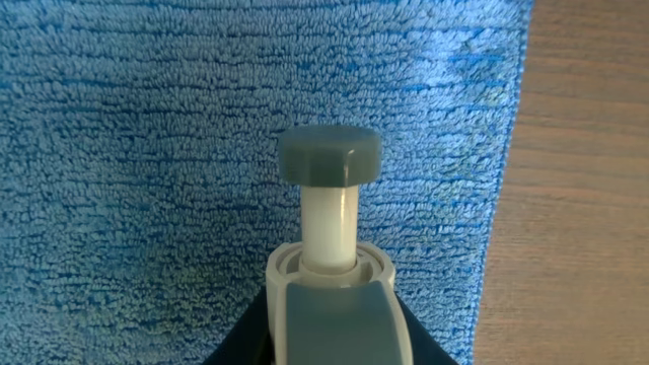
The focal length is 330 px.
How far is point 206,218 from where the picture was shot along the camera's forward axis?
0.346ft

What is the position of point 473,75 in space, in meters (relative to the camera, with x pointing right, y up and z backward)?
(0.049, 0.034, -0.103)

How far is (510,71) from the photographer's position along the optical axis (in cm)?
10.3

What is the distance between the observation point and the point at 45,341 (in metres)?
0.11

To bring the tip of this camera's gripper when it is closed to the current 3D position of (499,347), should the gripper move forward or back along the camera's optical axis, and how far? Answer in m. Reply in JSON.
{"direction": "forward", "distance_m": 0.022}

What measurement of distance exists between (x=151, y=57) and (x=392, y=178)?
0.08 m

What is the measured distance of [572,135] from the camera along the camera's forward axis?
4.31 inches

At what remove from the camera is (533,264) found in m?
0.12

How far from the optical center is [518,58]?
0.338ft

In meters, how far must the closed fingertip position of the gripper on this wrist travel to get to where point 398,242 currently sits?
0.03

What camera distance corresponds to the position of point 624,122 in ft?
0.36

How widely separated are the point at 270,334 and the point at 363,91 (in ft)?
0.24

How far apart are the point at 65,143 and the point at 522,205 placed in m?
0.15

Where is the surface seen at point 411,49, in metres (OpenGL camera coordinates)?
(0.029, 0.041, -0.101)

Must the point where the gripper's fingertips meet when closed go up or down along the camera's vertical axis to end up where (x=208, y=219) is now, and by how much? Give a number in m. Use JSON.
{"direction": "up", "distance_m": 0.024}

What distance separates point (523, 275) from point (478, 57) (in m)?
0.08

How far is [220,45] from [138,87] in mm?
28

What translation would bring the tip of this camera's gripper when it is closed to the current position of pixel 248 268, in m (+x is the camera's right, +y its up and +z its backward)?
(-0.023, 0.008, -0.012)

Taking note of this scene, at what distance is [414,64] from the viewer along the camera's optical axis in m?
0.10

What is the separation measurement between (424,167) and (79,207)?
110 mm

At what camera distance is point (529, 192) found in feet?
0.36

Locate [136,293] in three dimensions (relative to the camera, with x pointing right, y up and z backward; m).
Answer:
(-0.060, -0.036, -0.108)
